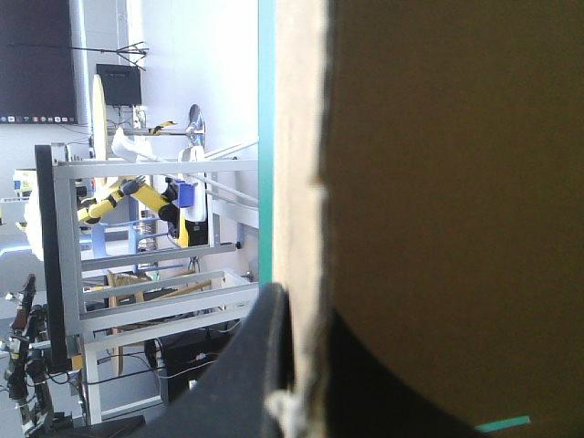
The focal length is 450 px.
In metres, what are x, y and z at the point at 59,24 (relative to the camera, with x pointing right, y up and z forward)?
(-2.414, 1.823, 4.812)

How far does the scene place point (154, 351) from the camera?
2253 millimetres

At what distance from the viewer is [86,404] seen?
202.5 cm

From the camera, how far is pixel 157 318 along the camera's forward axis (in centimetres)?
202.3

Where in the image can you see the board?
(438, 210)

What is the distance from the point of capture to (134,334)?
1.98m

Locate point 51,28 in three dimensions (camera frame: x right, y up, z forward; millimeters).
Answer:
(-2488, 1767, 4790)

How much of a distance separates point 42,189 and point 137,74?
3.39m

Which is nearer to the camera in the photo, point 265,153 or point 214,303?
point 265,153

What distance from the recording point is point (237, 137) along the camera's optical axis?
2.90 metres

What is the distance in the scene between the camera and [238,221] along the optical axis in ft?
9.15

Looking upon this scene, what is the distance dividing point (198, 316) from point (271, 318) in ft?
7.05

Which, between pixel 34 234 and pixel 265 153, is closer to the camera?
pixel 265 153

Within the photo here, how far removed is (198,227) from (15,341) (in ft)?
4.80

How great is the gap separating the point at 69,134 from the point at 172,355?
3.67 metres

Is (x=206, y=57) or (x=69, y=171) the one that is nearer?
(x=69, y=171)

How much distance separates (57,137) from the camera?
4921 mm

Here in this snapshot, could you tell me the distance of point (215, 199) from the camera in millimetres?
3090
